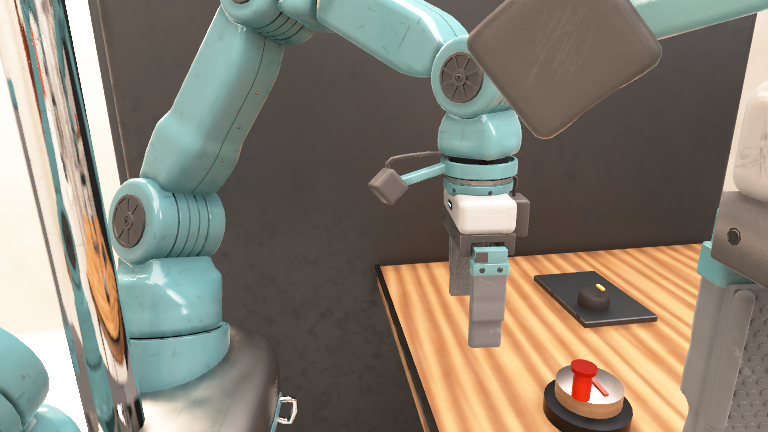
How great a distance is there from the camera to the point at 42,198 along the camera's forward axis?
409 mm

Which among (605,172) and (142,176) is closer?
(142,176)

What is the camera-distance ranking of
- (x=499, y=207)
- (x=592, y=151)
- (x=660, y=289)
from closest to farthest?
(x=499, y=207)
(x=660, y=289)
(x=592, y=151)

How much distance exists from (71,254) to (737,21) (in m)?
1.235

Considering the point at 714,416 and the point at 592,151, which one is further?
the point at 592,151

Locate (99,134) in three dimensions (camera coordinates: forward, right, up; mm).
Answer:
(2143, -1257, 360)

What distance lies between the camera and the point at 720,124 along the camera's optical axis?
3.487ft

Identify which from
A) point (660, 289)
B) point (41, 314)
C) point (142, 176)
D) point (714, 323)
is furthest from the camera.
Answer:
point (41, 314)

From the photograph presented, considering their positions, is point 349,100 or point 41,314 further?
point 41,314

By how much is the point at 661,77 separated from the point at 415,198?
572mm

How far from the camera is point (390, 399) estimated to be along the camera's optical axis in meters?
1.144

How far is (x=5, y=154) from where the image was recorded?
211.1 cm

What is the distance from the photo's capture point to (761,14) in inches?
95.75

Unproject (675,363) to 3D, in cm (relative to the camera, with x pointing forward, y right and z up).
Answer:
(69.0, 41.5, -21.0)

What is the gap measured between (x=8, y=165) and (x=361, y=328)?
1966 mm

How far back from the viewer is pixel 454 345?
2.436 ft

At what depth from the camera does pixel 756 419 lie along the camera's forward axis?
156 mm

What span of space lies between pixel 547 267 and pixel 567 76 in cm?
100.2

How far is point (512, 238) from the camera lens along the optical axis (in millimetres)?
418

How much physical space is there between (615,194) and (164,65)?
3.133ft

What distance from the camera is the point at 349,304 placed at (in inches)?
41.62

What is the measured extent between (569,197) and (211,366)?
80.4cm

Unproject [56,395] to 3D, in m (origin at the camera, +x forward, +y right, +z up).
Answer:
(0.558, -0.377, -0.206)
